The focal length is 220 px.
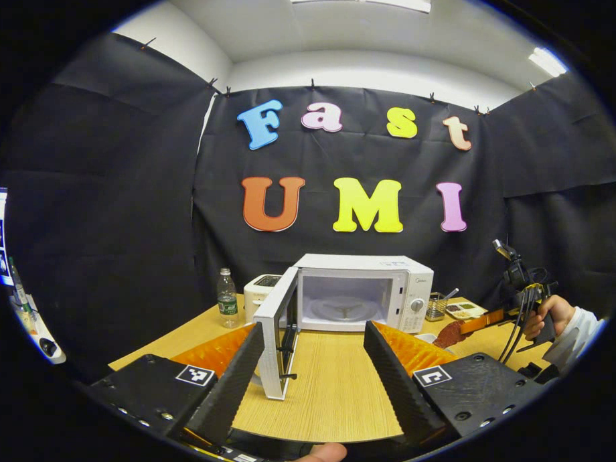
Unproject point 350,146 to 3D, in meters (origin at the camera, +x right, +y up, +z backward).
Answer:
(0.211, 0.488, -0.992)

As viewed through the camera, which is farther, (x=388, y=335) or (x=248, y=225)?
(x=248, y=225)

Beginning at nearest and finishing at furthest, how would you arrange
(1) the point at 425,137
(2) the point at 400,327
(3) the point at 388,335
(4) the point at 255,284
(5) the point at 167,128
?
(3) the point at 388,335, (2) the point at 400,327, (4) the point at 255,284, (5) the point at 167,128, (1) the point at 425,137

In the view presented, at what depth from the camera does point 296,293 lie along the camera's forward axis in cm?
54.6

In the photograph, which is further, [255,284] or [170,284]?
[170,284]

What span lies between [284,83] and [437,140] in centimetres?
99.4

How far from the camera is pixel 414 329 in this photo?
512mm

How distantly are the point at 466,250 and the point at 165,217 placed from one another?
4.836ft

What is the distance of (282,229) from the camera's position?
97.9 cm

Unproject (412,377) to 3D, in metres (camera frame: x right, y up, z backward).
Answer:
(0.046, -0.075, -0.065)

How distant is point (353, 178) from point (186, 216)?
2.718 feet

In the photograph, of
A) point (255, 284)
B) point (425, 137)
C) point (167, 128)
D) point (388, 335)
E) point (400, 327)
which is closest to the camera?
point (388, 335)

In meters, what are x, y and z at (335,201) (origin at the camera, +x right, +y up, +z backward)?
(0.126, 0.158, -0.980)

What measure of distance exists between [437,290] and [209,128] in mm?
1549

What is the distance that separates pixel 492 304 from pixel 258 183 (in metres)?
1.510

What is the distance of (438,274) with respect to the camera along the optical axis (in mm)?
907

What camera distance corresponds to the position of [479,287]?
86.1 cm

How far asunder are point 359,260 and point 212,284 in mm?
734

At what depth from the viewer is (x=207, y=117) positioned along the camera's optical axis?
96.1 cm

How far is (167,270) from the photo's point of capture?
806 millimetres

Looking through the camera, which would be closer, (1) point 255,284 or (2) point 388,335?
(2) point 388,335

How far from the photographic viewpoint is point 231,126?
100.3cm

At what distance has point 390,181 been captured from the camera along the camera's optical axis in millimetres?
964
